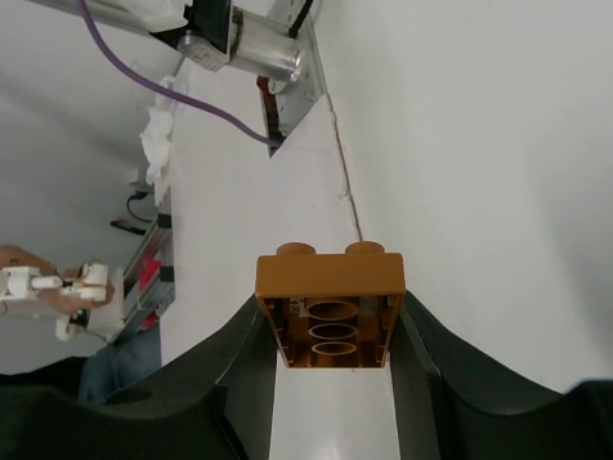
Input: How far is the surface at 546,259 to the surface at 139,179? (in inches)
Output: 51.4 in
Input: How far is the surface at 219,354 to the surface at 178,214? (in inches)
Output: 34.8 in
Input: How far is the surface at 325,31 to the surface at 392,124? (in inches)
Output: 7.2 in
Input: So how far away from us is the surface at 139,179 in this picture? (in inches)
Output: 56.9 in
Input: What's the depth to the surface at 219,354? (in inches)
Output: 3.8 in
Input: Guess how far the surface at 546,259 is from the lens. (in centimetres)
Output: 30.4 cm
